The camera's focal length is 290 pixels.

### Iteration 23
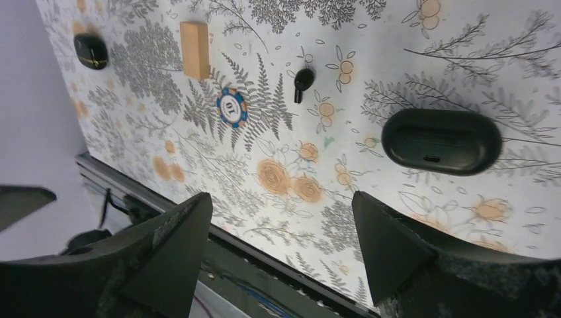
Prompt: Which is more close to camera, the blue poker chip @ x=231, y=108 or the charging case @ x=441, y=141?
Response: charging case


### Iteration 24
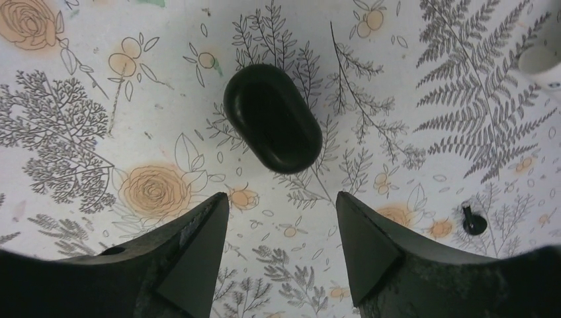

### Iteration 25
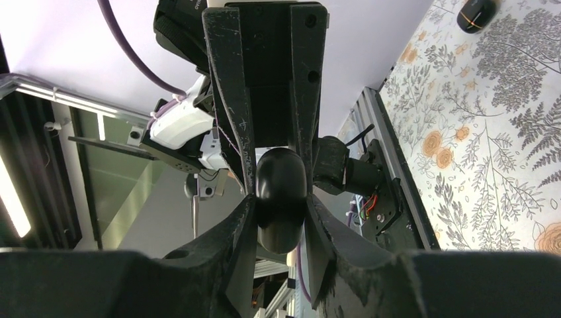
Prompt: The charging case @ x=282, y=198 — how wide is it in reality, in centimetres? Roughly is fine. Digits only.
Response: 2

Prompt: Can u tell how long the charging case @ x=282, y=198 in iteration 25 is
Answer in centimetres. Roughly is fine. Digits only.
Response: 5

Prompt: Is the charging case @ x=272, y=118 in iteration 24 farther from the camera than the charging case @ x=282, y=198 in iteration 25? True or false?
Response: True.

